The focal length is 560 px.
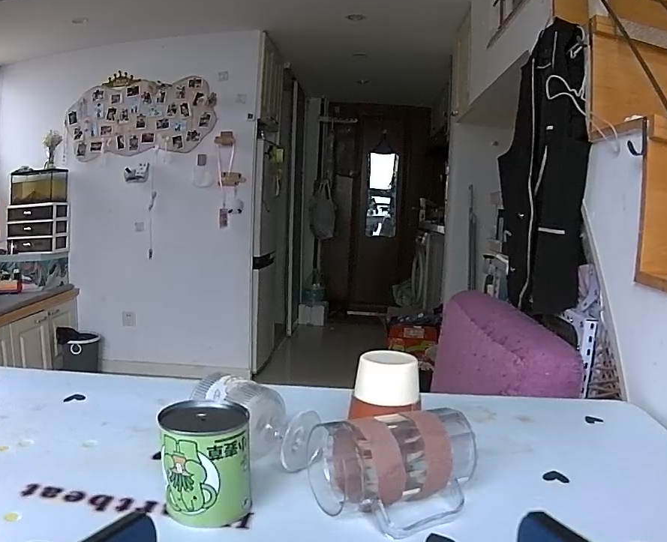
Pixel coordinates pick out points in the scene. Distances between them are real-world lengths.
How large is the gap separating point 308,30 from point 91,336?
2079 mm

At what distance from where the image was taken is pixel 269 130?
10.473 feet

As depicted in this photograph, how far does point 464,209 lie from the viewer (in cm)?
280.3

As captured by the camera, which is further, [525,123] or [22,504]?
[525,123]

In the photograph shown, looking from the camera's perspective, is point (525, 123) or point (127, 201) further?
point (127, 201)

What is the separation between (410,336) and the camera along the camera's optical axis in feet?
10.09

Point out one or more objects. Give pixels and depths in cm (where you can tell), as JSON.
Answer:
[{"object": "green can-shaped cup", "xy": [204, 462], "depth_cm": 38.7}, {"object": "purple seat", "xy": [503, 346], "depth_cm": 103.3}, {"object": "stemmed glass", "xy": [255, 414]}]

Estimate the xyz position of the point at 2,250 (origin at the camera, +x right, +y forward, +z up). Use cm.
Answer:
(-194.8, 290.7, 20.7)

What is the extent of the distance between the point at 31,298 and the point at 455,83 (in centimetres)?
253.3

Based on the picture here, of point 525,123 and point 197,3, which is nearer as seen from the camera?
point 525,123

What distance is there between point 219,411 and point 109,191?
2878 millimetres

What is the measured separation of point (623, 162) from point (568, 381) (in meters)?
0.39

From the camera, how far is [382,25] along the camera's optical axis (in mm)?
2699

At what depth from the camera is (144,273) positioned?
3.04 meters

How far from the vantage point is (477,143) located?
2.75 m

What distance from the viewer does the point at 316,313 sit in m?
4.39

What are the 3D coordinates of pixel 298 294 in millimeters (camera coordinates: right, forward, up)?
(-268, 4360, -185)

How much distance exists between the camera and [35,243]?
2.89m
